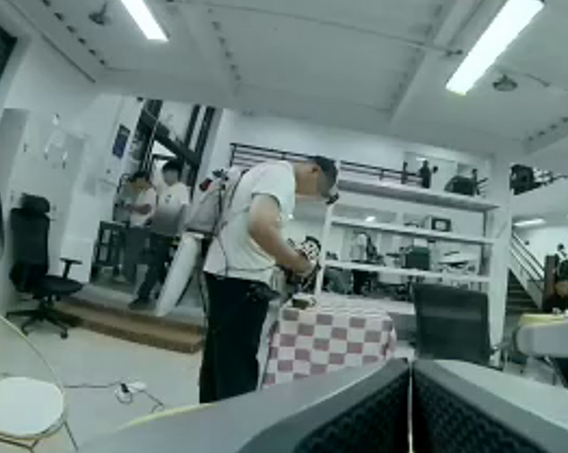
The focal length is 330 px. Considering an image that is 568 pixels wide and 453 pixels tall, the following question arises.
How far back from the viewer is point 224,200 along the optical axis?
67.76 inches

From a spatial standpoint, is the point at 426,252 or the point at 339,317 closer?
the point at 339,317

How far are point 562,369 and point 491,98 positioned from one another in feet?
12.090

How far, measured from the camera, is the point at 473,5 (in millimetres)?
1804

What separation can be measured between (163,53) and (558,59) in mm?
4287

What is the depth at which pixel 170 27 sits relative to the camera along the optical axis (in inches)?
126.65

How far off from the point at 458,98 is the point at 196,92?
3345 mm

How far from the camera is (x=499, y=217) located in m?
3.330

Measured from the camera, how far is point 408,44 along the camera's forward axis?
8.350 feet

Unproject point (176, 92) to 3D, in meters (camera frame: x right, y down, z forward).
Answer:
(-1.506, -1.740, 4.393)

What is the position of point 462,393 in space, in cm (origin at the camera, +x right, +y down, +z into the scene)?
(4.5, 4.8, 7.6)

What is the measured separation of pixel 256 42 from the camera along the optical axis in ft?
10.515

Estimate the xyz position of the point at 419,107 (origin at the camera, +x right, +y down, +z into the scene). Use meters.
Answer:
(1.571, -1.471, 3.578)

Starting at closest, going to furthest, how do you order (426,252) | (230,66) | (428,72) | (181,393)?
(181,393), (428,72), (426,252), (230,66)

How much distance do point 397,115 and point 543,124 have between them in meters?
1.891

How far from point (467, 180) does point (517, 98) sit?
3.639 feet

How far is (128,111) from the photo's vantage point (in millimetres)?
5518

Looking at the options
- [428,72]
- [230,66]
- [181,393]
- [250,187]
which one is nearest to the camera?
[250,187]

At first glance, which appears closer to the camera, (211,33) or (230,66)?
(211,33)

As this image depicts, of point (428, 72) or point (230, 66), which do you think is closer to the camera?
point (428, 72)

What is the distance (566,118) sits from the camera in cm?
271.6

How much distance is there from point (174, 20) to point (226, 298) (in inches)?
113.39

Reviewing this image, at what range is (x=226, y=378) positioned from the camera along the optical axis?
5.498ft
